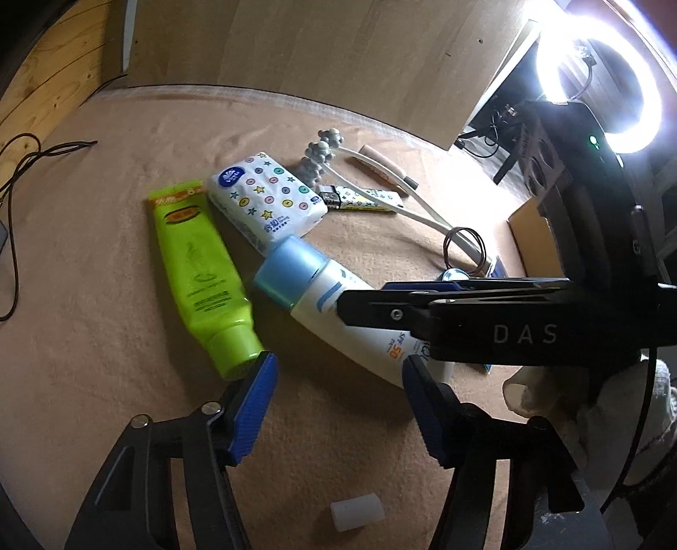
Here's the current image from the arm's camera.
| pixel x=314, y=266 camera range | 149 millimetres |
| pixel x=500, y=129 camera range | 374 millimetres |
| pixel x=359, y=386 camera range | 158 millimetres |
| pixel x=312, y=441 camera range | 134 millimetres |
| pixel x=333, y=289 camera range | 147 millimetres |
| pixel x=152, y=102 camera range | 207 millimetres |
